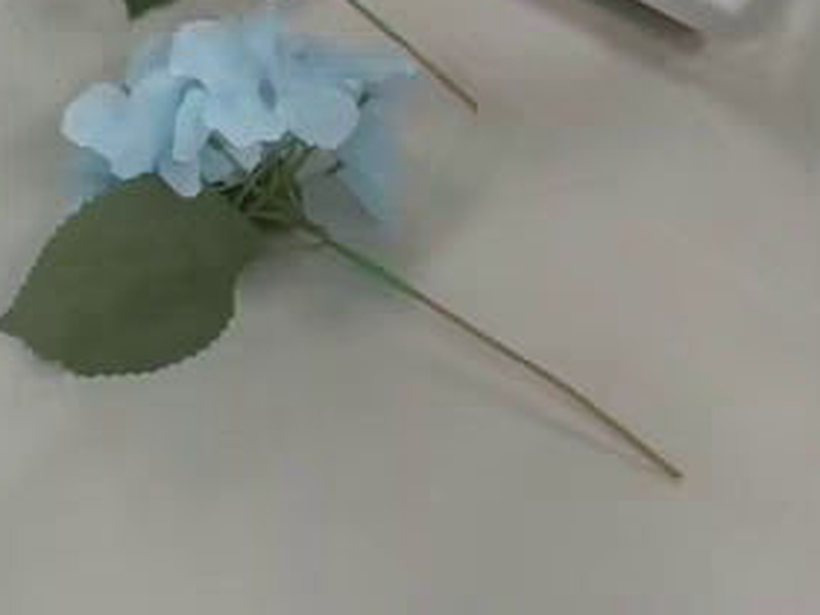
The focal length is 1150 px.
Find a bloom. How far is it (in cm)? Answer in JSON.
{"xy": [200, 106], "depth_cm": 42.4}
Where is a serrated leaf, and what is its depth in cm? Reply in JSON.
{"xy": [147, 273], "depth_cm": 46.0}
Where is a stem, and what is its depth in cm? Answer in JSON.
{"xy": [311, 229], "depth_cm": 50.3}
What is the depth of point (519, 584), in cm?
43.5
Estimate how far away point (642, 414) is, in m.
0.509
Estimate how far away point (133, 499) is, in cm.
41.8
